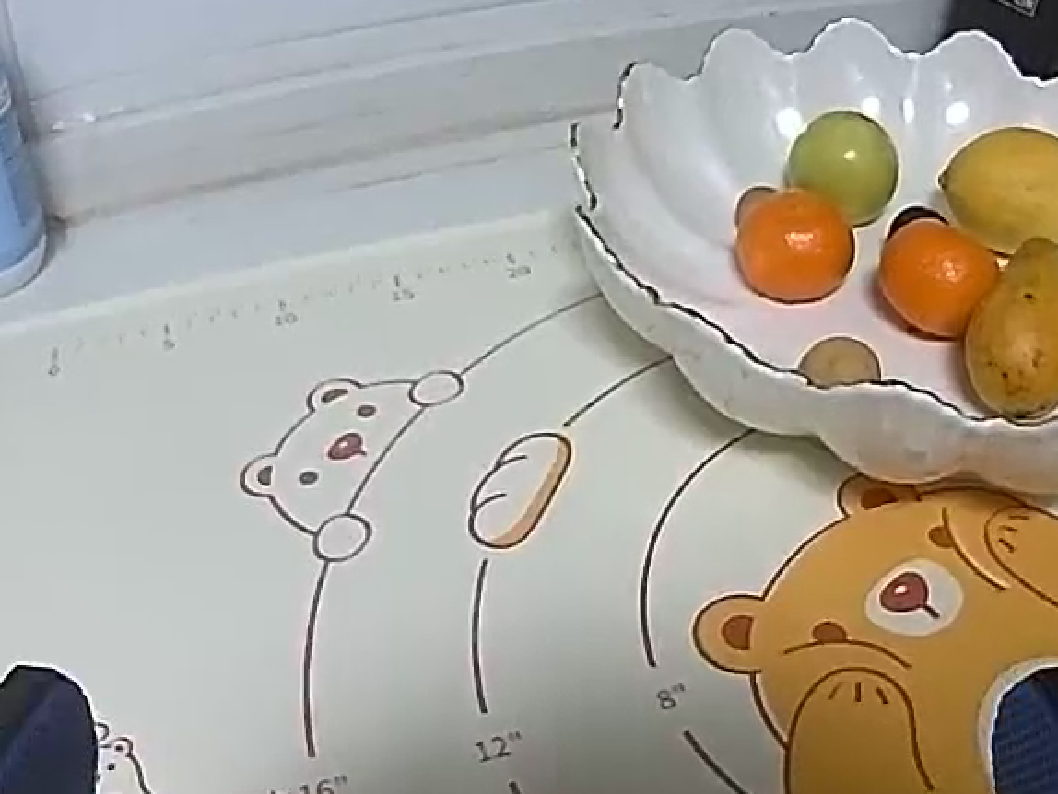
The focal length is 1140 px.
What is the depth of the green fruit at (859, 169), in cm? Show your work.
Real size ≈ 4.8 cm
Endpoints: (800, 133), (895, 191)
Size in pixels = √((895 − 800)² + (191 − 133)²) = 111 px
Distance from the camera = focal length × real size / size in pixels = 1140 × 4.8 / 111 = 49.3 cm
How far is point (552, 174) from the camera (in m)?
0.545
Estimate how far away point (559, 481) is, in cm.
37.9
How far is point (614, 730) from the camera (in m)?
0.299
